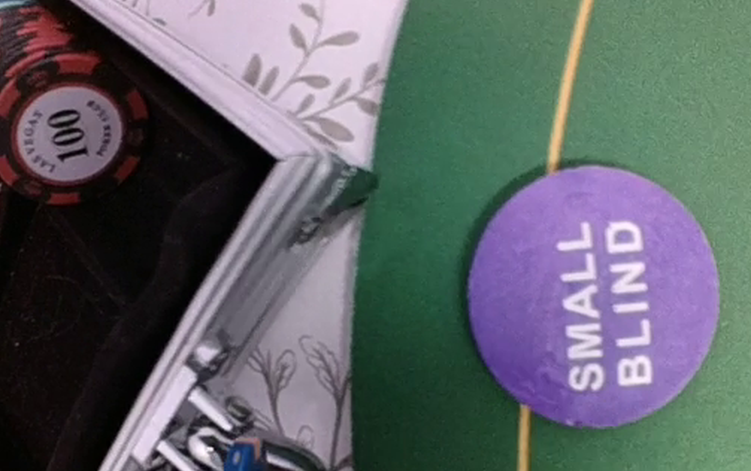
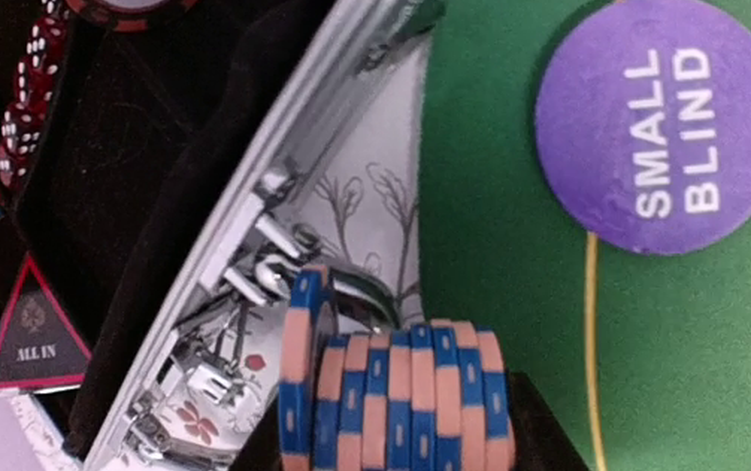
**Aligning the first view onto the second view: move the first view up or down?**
up

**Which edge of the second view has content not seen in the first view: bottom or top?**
bottom

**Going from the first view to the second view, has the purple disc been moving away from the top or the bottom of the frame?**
the bottom

